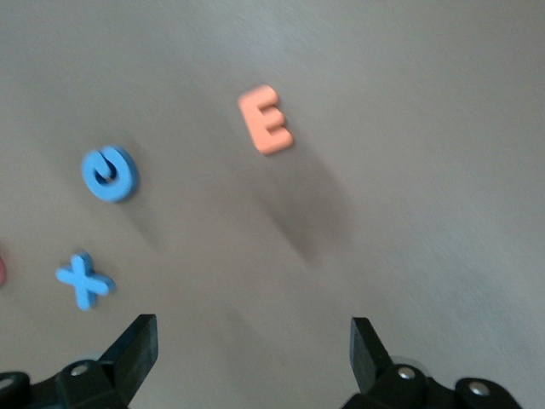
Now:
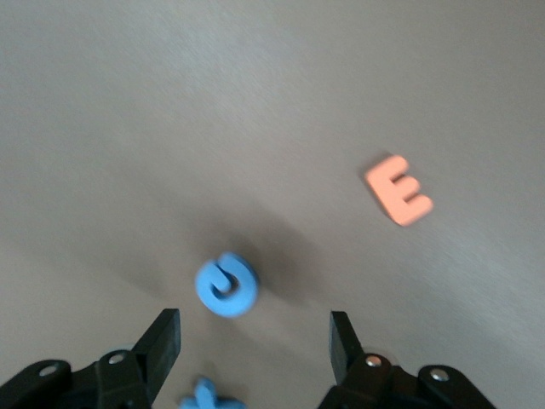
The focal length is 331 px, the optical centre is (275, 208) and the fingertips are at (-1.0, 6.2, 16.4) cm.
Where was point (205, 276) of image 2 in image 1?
[90, 161]
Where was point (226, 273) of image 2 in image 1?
[108, 162]
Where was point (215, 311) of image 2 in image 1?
[96, 194]
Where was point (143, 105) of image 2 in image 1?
out of view
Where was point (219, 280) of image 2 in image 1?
[101, 167]
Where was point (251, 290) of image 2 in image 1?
[126, 182]
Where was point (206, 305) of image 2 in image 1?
[89, 187]
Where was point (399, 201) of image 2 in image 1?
[262, 129]
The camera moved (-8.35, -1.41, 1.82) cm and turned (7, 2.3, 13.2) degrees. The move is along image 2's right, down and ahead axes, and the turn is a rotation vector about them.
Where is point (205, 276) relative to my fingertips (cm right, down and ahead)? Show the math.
Match in image 1: (90, 161)
Lens distortion: small
Without the rotation = (90, 161) rotated by (-7, -2.3, -13.2) degrees = (71, 247)
Parallax in x = 71 − 205 = -134 px
Pixels from centre = 71 − 275 = -204 px
Depth = (focal length × move right − pixels from centre × move ahead) ÷ parallax = (331 × (-8.35) − (-204) × 1.82) ÷ (-134) = (-2763.85 − (-371.28)) ÷ (-134) = -2392.57 ÷ (-134) = 17.9 cm
Right of the camera = (x − centre x) × depth ÷ focal length = (205 − 275) × 17.9 ÷ 331 = -3.8 cm
Down from the camera = (y − centre y) × depth ÷ focal length = (276 − 208) × 17.9 ÷ 331 = 3.7 cm
From the fingertips = (right, down, depth) − fingertips = (-3.8, 3.7, 17.9) − (-1.0, 6.2, 16.4) = (-2.8, -2.5, 1.5) cm
Between the fingers? no
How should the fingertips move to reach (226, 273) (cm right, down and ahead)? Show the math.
Match in image 1: (108, 162)
Lens distortion: small
Without the rotation = (108, 162) rotated by (-7, -2.3, -13.2) degrees = (90, 243)
Parallax in x = 90 − 226 = -136 px
Pixels from centre = 90 − 275 = -185 px
Depth = (focal length × move right − pixels from centre × move ahead) ÷ parallax = (331 × (-8.35) − (-185) × 1.82) ÷ (-136) = (-2763.85 − (-336.7)) ÷ (-136) = -2427.15 ÷ (-136) = 17.8 cm
Right of the camera = (x − centre x) × depth ÷ focal length = (226 − 275) × 17.8 ÷ 331 = -2.6 cm
Down from the camera = (y − centre y) × depth ÷ focal length = (273 − 208) × 17.8 ÷ 331 = 3.5 cm
From the fingertips = (right, down, depth) − fingertips = (-2.6, 3.5, 17.8) − (-1.0, 6.2, 16.4) = (-1.6, -2.7, 1.4) cm
Between the fingers? no
